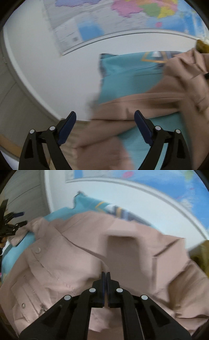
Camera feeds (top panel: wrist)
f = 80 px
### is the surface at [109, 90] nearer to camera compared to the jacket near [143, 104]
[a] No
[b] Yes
[a] No

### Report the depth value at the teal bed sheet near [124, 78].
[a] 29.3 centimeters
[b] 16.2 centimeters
[a] 29.3 centimeters

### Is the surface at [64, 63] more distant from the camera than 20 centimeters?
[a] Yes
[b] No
[a] Yes

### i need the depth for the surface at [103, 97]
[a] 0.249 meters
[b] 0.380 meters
[a] 0.249 meters

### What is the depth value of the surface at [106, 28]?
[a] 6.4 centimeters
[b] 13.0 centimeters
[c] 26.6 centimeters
[c] 26.6 centimeters

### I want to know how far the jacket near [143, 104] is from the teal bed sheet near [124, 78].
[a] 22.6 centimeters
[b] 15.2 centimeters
[b] 15.2 centimeters

